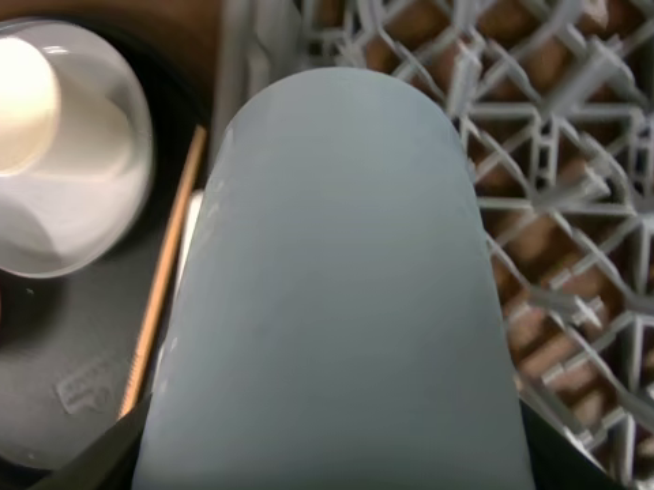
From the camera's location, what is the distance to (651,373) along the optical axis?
244 mm

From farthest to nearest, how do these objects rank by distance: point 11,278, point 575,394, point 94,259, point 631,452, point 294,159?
point 11,278 > point 94,259 > point 575,394 > point 631,452 > point 294,159

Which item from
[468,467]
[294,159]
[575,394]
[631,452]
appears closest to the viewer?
[468,467]

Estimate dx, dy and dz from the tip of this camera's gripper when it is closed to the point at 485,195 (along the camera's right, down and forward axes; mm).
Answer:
(97, -65, 173)

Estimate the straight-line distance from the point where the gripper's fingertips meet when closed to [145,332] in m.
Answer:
0.26

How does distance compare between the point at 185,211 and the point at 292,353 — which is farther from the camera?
the point at 185,211

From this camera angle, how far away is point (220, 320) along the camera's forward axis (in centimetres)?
6.7

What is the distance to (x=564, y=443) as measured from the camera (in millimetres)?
70

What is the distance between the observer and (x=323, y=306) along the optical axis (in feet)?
0.21

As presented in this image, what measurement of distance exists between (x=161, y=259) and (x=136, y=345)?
0.07 metres

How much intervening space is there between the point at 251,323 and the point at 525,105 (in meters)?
0.25

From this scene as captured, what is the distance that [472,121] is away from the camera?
26.4cm

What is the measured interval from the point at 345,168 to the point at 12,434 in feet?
1.31

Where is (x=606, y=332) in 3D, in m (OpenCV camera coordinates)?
(0.154, 0.048, 0.244)

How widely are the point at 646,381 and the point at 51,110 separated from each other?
36.1 centimetres

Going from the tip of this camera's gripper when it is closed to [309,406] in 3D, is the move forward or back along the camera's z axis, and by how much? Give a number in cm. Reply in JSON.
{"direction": "back", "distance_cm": 3.8}

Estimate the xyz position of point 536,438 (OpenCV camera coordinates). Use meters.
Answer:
(0.036, 0.033, 0.076)

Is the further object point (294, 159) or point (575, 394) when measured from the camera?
point (575, 394)

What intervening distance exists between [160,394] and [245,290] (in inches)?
0.86

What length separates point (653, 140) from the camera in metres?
0.24

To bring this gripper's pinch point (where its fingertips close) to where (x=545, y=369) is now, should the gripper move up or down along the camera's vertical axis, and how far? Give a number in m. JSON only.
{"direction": "down", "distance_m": 0.039}

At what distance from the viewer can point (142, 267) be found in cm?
32.1

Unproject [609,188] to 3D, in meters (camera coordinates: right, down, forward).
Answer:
(0.158, -0.032, 0.249)

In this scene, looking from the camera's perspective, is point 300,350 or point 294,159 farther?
point 294,159

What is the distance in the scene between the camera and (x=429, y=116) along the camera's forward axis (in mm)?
94

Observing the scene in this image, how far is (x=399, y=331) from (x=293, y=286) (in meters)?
0.02

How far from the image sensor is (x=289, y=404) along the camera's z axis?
5.7 centimetres
